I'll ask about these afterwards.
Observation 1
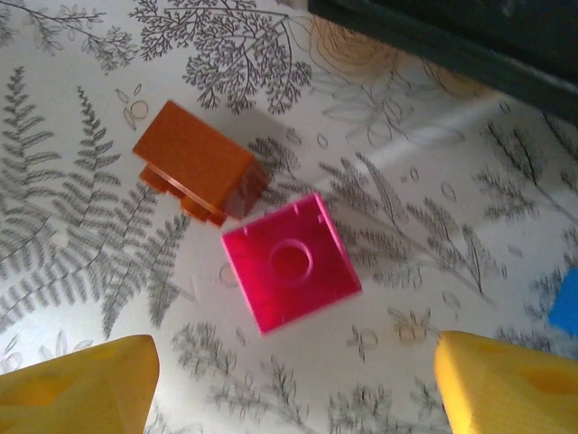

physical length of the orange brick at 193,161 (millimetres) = 41
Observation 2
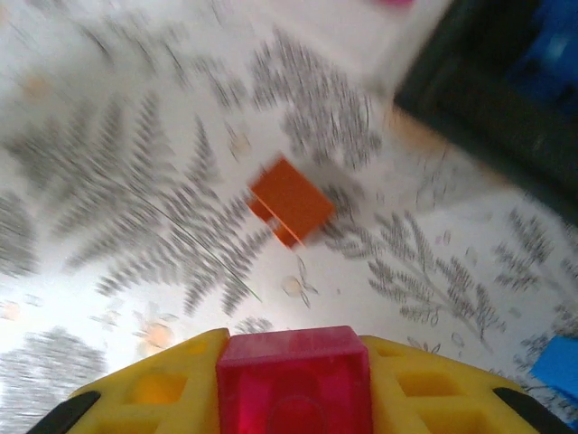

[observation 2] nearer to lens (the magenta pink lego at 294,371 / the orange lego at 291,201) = magenta pink lego
